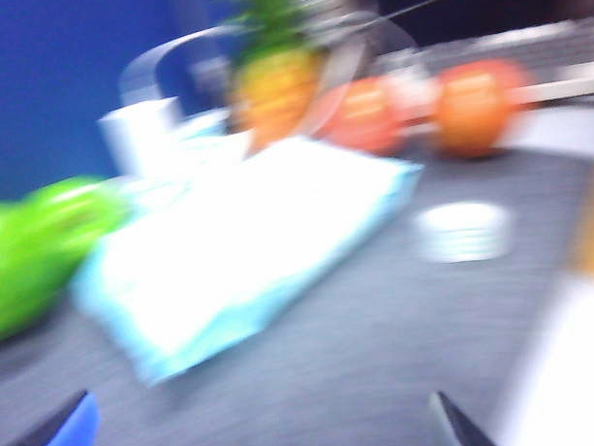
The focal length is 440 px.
Find the distance between the surface at x=422, y=260 and the surface at x=464, y=145. Report lengths in m.
Answer:
They're about 0.124m apart.
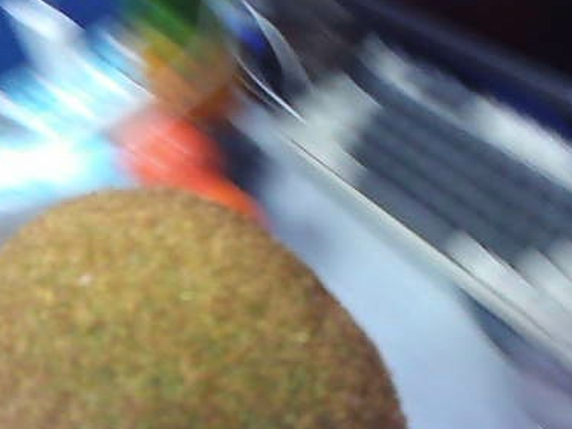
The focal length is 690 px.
Find the distance between the surface at x=216, y=428 and the surface at x=390, y=267. Report lengths in m.
Answer:
They're about 0.476m apart.
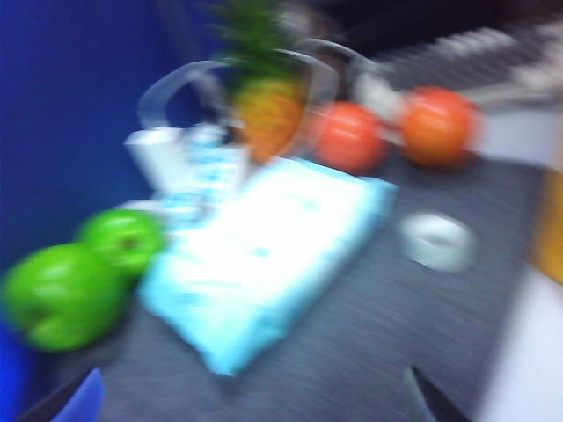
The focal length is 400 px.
Find the distance between the surface at x=310, y=89 and the surface at x=94, y=200. Report lengths in m.
Answer:
They're about 0.288m apart.
